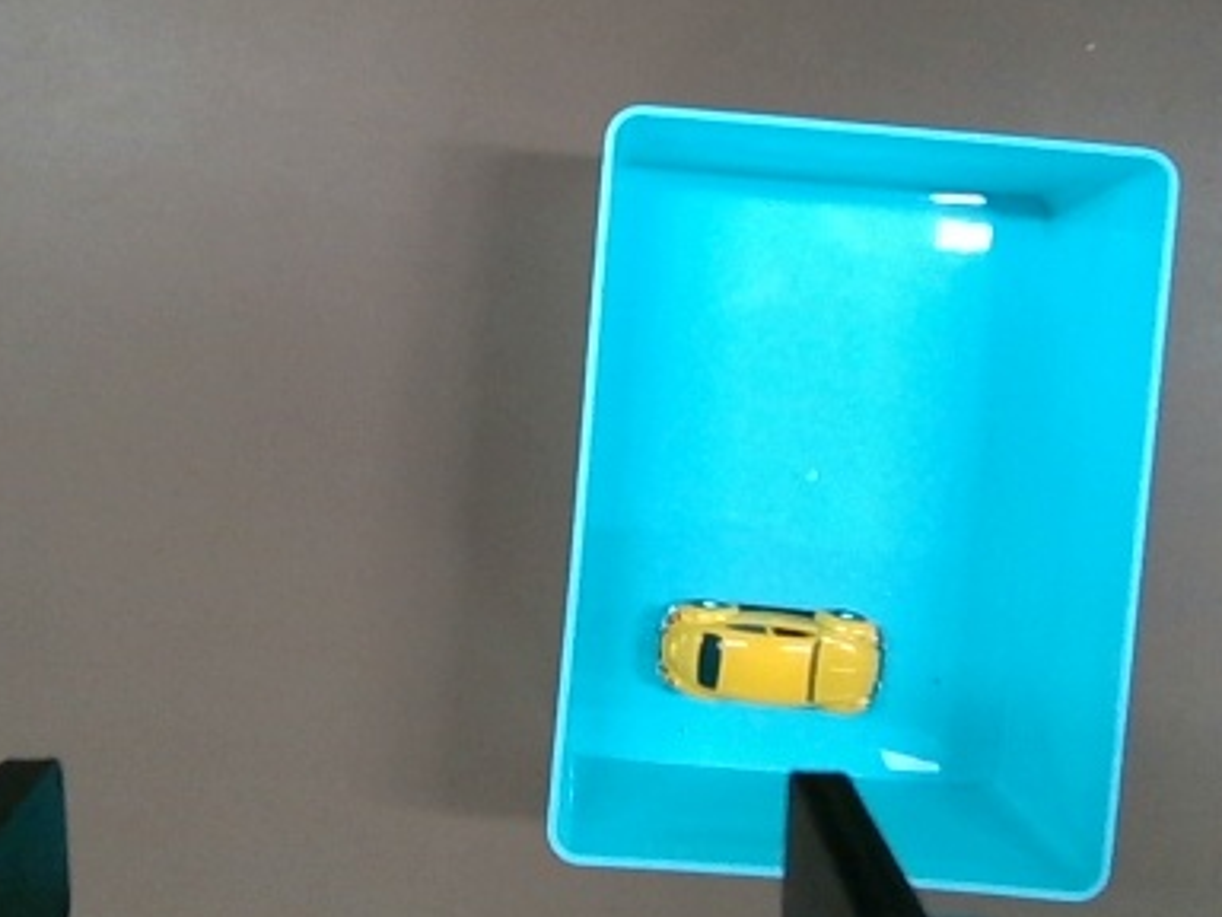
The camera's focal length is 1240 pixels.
Q1. How wide is the yellow beetle car, so I know how far to open the claw in inches? Round it. Digits only.
A1. 2

Q2. Let me check the distance from the turquoise bin at x=873, y=342 to the yellow beetle car at x=809, y=660. Measure in inches. Round it. Digits only.
A2. 6

Q3. The turquoise bin is how far from the camera in inches? Round it. Digits only.
A3. 24

Q4. What size is the yellow beetle car along its longest edge in inches? Round it. Digits only.
A4. 4

